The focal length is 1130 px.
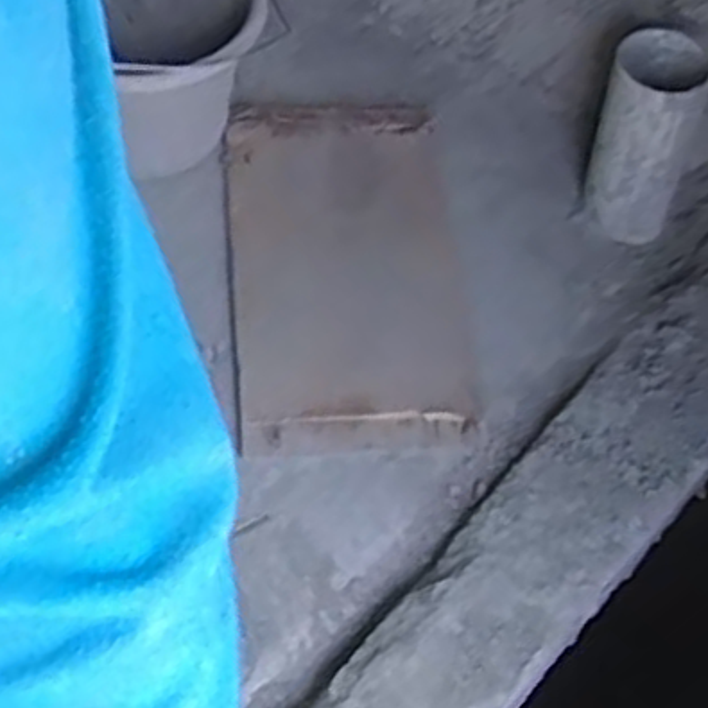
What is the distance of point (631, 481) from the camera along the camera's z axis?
0.91m

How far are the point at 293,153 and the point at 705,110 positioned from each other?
1.339 feet

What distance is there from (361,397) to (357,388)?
0.01 m

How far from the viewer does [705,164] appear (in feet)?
3.62

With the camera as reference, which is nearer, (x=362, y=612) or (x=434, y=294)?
(x=362, y=612)

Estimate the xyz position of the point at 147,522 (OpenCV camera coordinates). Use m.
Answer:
(-0.050, 0.041, 0.280)

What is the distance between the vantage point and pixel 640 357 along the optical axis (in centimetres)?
98.7

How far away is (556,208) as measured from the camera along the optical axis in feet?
3.69

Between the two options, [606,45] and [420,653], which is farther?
[606,45]

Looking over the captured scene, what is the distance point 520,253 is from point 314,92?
274mm

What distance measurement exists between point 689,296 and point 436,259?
0.819ft

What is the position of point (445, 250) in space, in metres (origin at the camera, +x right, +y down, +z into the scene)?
(0.092, -0.104, 1.129)

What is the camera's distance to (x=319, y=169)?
1.15 meters

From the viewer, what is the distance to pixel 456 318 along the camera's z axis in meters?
1.07

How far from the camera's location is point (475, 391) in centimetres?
100.9

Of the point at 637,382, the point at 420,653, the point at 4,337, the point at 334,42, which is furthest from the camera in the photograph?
the point at 334,42

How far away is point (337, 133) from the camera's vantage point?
115.6 centimetres

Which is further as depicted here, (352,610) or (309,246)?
(309,246)

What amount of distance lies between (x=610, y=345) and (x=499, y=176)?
25.0cm

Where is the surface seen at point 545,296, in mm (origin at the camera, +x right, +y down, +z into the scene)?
(185, -55, 1079)

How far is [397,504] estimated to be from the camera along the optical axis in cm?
95.1

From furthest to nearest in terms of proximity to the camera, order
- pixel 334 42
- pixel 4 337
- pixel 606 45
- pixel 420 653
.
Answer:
pixel 334 42
pixel 606 45
pixel 420 653
pixel 4 337

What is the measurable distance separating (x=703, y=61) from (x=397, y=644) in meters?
0.57
